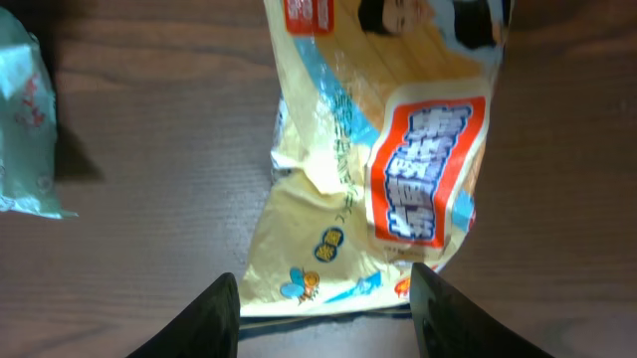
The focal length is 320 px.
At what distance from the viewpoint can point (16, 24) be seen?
0.156 metres

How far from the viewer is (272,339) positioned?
252 mm

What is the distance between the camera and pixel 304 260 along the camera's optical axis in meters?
0.153

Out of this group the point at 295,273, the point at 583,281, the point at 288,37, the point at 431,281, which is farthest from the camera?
the point at 583,281

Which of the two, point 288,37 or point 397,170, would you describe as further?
point 397,170

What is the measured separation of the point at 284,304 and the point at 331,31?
12.0 cm

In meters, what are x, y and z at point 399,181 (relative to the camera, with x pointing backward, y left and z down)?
(-0.154, -0.040, 0.002)

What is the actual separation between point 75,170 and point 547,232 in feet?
1.016

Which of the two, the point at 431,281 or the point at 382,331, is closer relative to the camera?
the point at 431,281

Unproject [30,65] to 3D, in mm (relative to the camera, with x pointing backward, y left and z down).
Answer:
(-152, 135, -53)

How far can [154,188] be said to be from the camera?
0.686 ft

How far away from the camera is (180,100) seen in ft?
0.617

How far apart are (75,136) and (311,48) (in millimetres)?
167

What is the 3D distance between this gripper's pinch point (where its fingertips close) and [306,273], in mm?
56

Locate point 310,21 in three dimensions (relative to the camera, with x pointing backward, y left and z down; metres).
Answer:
(-0.121, 0.002, -0.059)

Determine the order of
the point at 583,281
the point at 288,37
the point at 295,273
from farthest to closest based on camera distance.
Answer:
the point at 583,281 > the point at 295,273 > the point at 288,37

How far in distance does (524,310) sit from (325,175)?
7.50 inches

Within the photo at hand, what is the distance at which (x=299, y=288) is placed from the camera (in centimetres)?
14.9

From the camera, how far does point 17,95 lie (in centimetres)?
16.3

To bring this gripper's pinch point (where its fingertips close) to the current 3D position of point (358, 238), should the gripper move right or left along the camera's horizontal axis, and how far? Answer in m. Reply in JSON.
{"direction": "right", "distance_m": 0.021}

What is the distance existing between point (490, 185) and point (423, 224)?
2.75 inches

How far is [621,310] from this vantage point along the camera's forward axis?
227 millimetres

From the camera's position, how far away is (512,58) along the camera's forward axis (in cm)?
17.2

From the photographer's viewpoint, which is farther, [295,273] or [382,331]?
[382,331]

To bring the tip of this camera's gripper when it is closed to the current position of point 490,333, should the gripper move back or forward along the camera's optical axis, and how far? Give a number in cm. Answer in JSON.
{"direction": "back", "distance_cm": 3.6}

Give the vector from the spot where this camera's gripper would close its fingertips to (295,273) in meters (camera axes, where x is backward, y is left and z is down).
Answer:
(-0.055, 0.009, 0.010)

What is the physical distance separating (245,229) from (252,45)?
11.5cm
